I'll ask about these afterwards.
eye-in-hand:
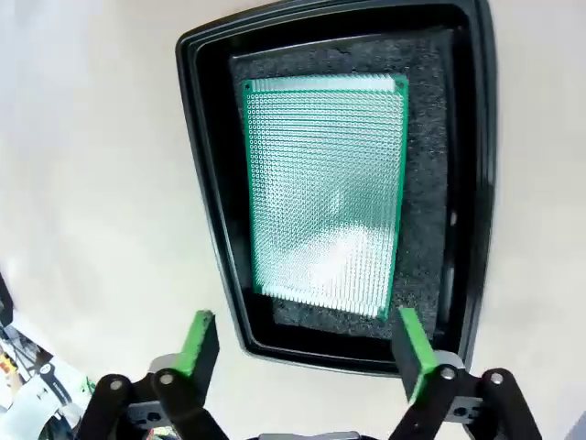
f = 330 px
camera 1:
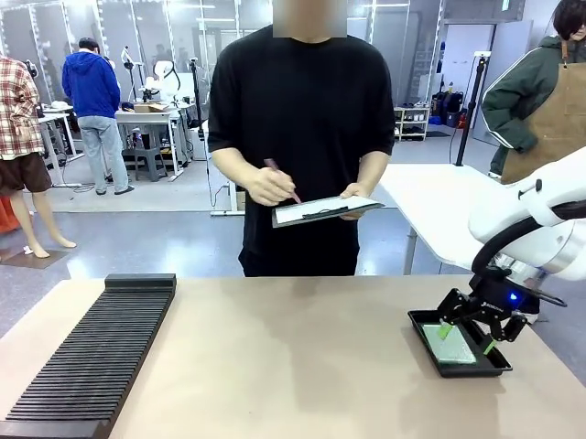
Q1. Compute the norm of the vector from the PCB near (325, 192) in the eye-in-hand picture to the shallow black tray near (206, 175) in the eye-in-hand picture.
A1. 6.1 cm.

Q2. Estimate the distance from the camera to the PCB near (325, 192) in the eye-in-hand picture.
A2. 16.1 cm.

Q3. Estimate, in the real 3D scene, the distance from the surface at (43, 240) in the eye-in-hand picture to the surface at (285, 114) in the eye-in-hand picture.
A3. 34.1 cm.

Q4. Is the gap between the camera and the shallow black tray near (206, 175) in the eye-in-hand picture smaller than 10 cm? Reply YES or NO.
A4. NO.

